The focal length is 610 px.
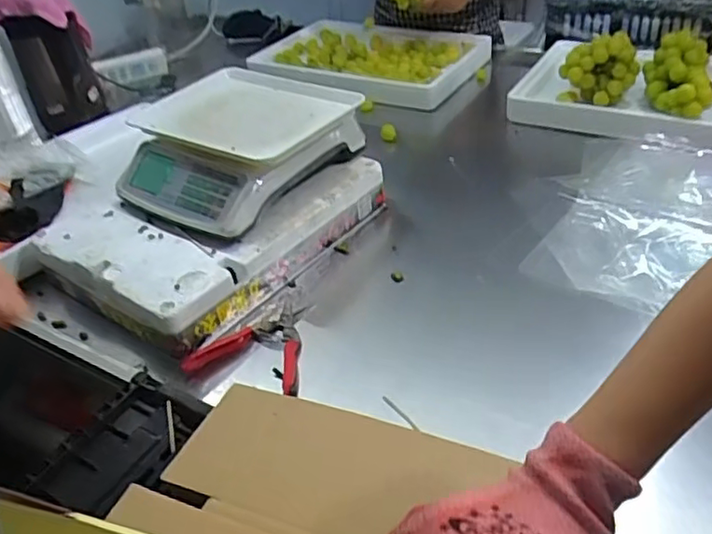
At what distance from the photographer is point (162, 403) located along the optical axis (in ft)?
1.938

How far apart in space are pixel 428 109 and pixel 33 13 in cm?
78.7

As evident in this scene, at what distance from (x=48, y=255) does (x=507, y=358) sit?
23.73 inches

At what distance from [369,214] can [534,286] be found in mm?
272

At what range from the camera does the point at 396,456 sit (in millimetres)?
463

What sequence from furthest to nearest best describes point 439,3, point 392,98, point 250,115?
point 439,3 → point 392,98 → point 250,115

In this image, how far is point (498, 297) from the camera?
2.490 feet

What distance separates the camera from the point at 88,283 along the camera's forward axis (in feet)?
2.600

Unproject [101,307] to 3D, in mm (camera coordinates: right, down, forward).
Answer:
(-320, 51, 793)

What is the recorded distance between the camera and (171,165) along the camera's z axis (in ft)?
2.785

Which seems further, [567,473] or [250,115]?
[250,115]

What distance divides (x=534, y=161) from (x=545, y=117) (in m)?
0.081

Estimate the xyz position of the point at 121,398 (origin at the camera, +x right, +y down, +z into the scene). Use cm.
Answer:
(-22.3, 12.5, 60.0)

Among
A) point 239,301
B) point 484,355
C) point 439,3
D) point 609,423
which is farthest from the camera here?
point 439,3

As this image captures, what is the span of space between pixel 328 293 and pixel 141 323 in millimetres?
226

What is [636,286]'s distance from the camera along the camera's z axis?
2.375 feet

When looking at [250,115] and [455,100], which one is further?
[455,100]

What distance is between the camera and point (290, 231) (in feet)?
2.630

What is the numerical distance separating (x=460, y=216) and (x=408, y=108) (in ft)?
1.205

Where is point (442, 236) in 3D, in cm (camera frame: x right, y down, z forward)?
(13.0, -4.5, 90.7)

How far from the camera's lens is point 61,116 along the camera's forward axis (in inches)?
53.59

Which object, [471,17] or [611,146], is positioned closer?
[611,146]

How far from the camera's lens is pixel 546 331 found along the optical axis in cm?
70.6
